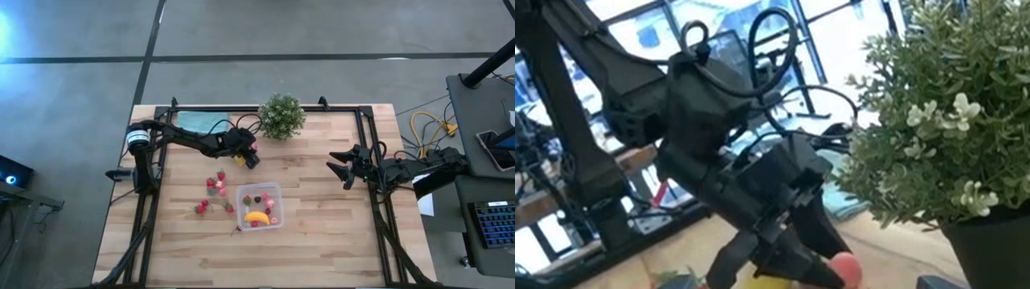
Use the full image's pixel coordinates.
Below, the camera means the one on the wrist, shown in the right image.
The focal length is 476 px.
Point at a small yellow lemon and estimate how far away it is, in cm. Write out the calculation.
Location: (769, 286)
Endpoints: (744, 287), (788, 287)
Size in pixels = 788 − 744 = 44 px
Actual size ≈ 4.5 cm
Depth = focal length × actual size / size in pixels = 476 × 4.5 / 44 = 48.7 cm
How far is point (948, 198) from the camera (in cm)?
28.5
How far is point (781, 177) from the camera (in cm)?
41.5
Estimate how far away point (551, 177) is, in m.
1.742
